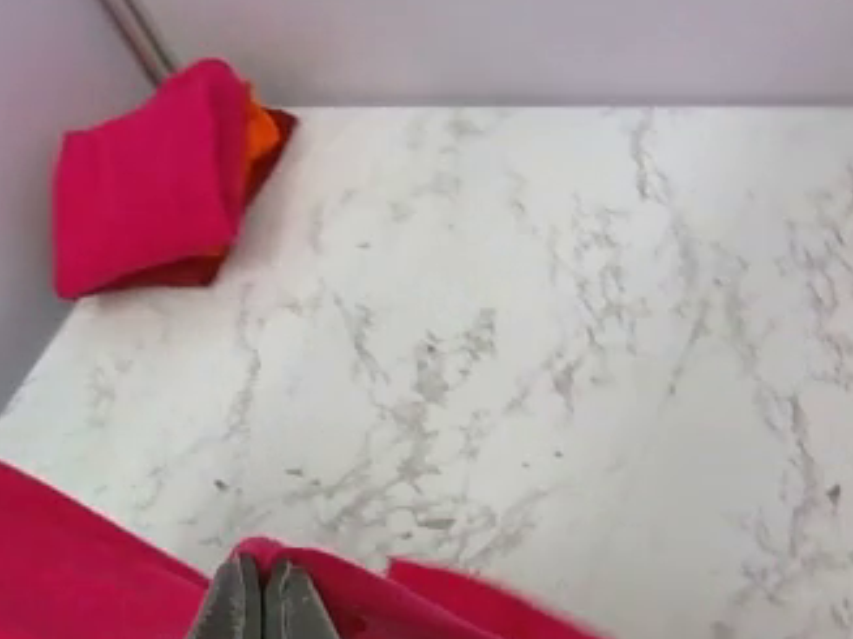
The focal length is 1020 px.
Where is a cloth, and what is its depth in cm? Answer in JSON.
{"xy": [157, 183], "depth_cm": 91.1}
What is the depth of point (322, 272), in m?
0.883
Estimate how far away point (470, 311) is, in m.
0.781
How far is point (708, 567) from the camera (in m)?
0.591
